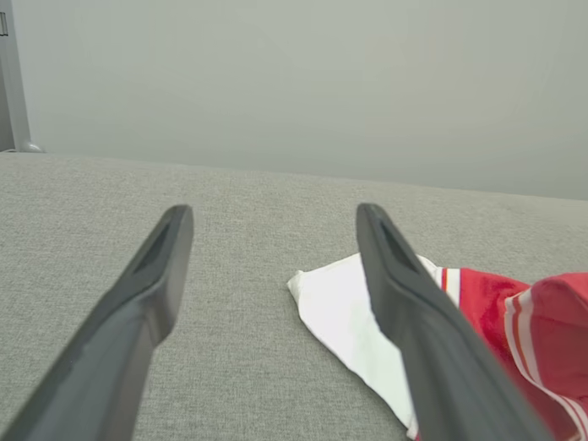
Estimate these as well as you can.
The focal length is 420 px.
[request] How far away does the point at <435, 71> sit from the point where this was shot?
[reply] 662 mm.
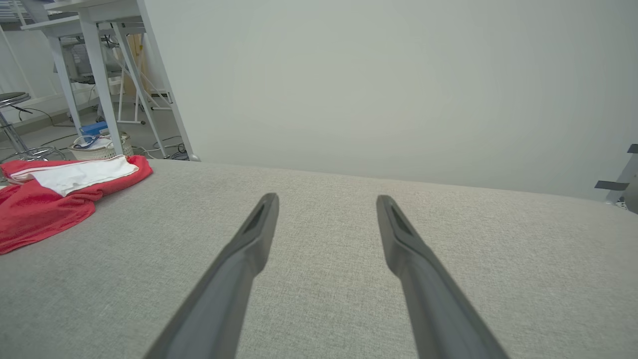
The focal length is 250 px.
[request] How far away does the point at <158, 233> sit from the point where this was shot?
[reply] 318 mm.
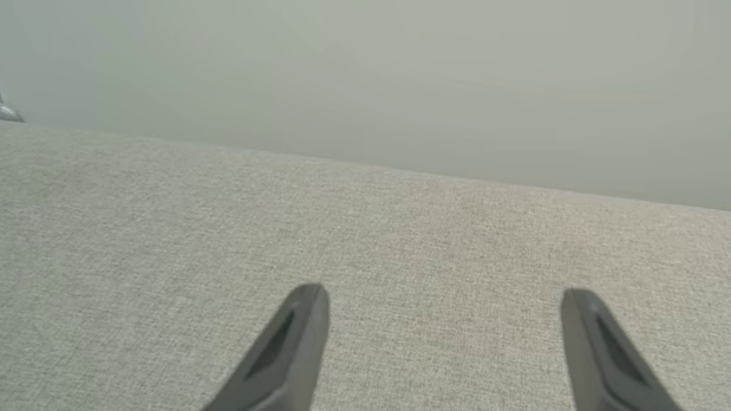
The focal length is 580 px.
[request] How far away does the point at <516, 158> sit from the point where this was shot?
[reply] 668 mm.
